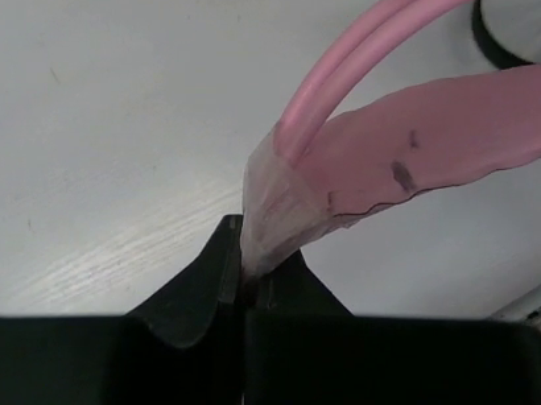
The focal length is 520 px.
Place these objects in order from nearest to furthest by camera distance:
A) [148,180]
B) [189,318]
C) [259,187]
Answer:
[189,318], [259,187], [148,180]

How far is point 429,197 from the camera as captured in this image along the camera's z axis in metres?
0.47

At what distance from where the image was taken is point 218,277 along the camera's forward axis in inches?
3.87

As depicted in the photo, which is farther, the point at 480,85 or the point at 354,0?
the point at 354,0

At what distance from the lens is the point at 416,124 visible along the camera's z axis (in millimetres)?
112

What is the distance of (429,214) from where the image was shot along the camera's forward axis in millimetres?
472

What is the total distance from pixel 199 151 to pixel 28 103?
0.525 feet

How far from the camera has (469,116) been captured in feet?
0.36

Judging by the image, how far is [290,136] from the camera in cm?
10.9

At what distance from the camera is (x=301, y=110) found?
11.0 centimetres

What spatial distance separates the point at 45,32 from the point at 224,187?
21.7 cm

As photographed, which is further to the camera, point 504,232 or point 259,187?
point 504,232

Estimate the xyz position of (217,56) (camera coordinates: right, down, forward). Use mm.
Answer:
(-49, -134, 469)

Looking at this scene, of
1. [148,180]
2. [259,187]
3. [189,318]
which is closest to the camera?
[189,318]

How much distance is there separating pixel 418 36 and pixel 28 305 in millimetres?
428

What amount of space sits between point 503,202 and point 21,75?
454 mm

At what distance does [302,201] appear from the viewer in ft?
0.34

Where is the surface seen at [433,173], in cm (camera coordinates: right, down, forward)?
(3.3, -0.6, 10.4)

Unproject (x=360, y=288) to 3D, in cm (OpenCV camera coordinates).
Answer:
(8.1, 7.6, 46.8)

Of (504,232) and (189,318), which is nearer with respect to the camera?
(189,318)

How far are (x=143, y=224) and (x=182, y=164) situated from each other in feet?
0.21

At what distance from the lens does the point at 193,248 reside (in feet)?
1.52
